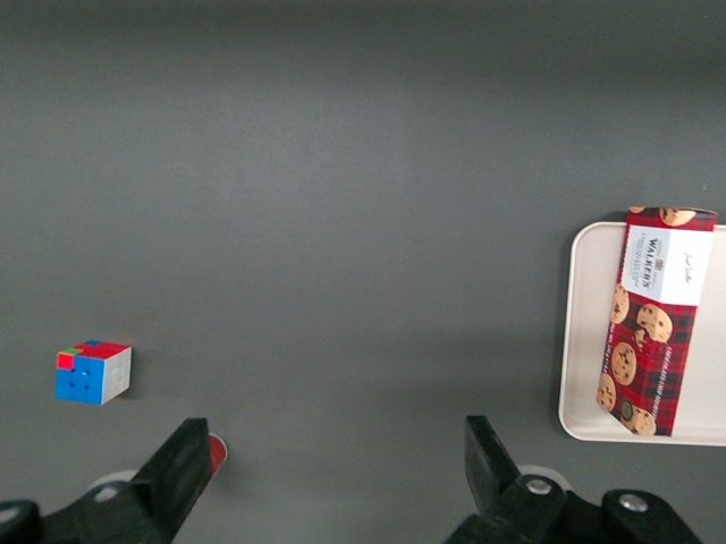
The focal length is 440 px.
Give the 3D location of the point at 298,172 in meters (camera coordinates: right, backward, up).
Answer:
(-0.078, -0.513, 0.123)

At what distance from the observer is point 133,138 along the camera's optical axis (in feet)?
1.686

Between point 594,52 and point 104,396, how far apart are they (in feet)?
2.223

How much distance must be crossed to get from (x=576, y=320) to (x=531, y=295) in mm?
63

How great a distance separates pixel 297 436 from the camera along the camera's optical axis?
0.545m

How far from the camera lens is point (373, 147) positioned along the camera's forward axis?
0.509 metres

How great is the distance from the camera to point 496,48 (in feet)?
1.625

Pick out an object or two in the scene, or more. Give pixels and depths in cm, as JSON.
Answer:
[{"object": "colourful cube", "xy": [93, 375], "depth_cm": 49.0}, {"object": "tray", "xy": [581, 340], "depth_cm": 52.7}]

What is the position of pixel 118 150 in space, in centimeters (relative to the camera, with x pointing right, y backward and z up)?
(-29.2, -51.5, 15.1)

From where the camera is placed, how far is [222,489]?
0.555m

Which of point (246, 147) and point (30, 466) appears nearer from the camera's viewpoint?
point (246, 147)

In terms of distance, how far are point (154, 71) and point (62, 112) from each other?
12.0cm

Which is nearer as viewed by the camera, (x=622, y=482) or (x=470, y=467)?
(x=470, y=467)

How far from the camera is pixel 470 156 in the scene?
50.8 cm

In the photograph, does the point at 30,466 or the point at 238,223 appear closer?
the point at 238,223

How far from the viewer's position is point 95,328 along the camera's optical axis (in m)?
0.537

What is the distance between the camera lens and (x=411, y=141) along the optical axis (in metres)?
0.508

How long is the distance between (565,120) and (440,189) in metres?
0.162
